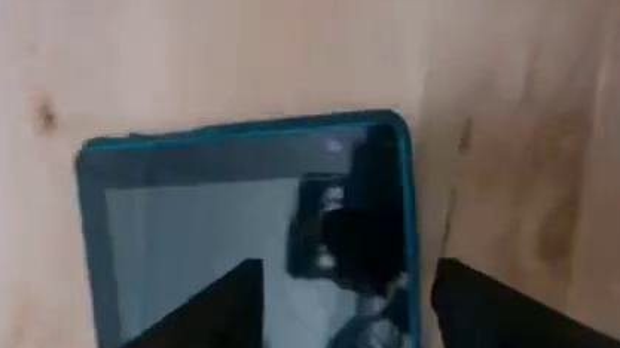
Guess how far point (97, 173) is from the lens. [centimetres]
18.6
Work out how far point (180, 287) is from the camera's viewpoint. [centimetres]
17.9
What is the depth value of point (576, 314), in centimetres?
14.7
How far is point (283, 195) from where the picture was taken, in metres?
0.165
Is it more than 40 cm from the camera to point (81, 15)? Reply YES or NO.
NO
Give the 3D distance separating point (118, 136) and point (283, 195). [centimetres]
7.1
